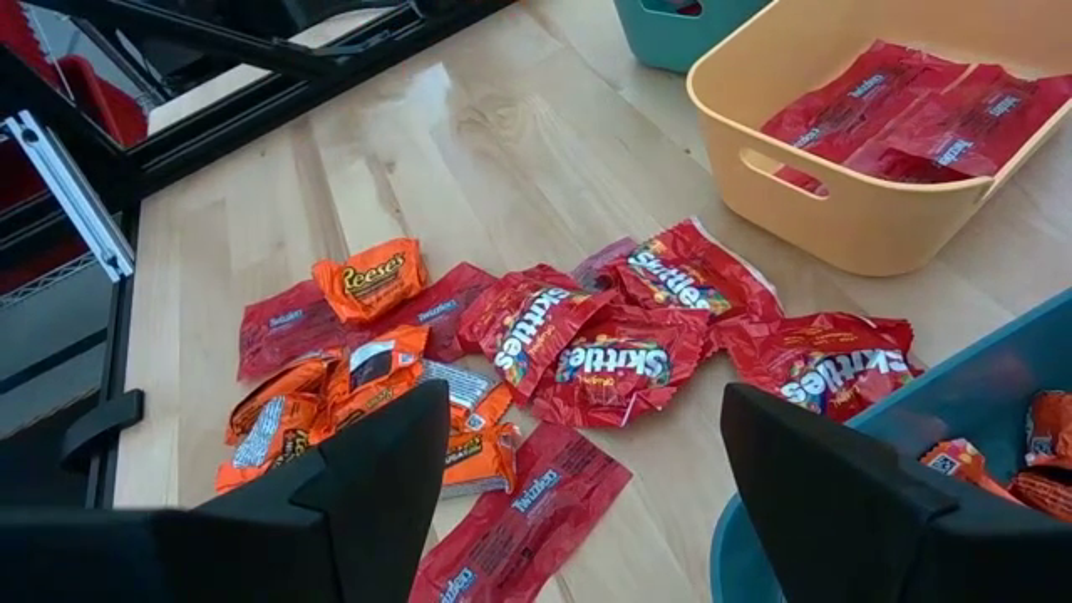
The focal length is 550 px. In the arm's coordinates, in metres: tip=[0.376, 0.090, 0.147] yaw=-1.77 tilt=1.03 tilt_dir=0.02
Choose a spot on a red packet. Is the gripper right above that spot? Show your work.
Red packet: pixel (523, 530)
Where the gripper would land: (688, 553)
Offset right in the picture ~ -0.070 m
Offset up in the picture ~ 0.012 m
Picture right, in the arm's axes = (cos(yaw), sin(yaw)) = (cos(-1.77), sin(-1.77)) = (-0.198, -0.980)
Picture up, in the arm's axes = (-sin(yaw), cos(yaw)) = (0.980, -0.198)
Move = offset right * picture right + offset up * picture up = -0.070 * (-0.198, -0.980) + 0.012 * (0.980, -0.198) = (0.026, 0.066) m
New position = tip + move = (0.376, 0.090) + (0.026, 0.066) = (0.402, 0.156) m
Distance to move = sqrt(0.026**2 + 0.066**2) = 0.071 m
Lined up (within 0.02 m)? 0.071 >= 0.02, so no
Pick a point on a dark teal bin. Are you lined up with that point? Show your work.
Dark teal bin: pixel (965, 401)
Where the gripper would land: (688, 553)
Offset right in the picture ~ 0.106 m
Offset up in the picture ~ 0.035 m
Picture right, in the arm's axes = (cos(yaw), sin(yaw)) = (cos(-1.77), sin(-1.77)) = (-0.198, -0.980)
Picture up, in the arm's axes = (-sin(yaw), cos(yaw)) = (0.980, -0.198)
Move = offset right * picture right + offset up * picture up = 0.106 * (-0.198, -0.980) + 0.035 * (0.980, -0.198) = (0.013, -0.111) m
New position = tip + move = (0.376, 0.090) + (0.013, -0.111) = (0.389, -0.021) m
Distance to move = sqrt(0.013**2 + (-0.111)**2) = 0.112 m
Lined up (within 0.02 m)? 0.112 >= 0.02, so no
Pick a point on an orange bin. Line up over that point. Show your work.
Orange bin: pixel (880, 225)
Where the gripper would land: (688, 553)
Offset right in the picture ~ 0.104 m
Offset up in the picture ~ 0.114 m
Picture right, in the arm's axes = (cos(yaw), sin(yaw)) = (cos(-1.77), sin(-1.77)) = (-0.198, -0.980)
Picture up, in the arm's axes = (-sin(yaw), cos(yaw)) = (0.980, -0.198)
Move = offset right * picture right + offset up * picture up = 0.104 * (-0.198, -0.980) + 0.114 * (0.980, -0.198) = (0.091, -0.124) m
New position = tip + move = (0.376, 0.090) + (0.091, -0.124) = (0.467, -0.034) m
Distance to move = sqrt(0.091**2 + (-0.124)**2) = 0.154 m
Already lined up (within 0.02 m)? 0.154 >= 0.02, so no
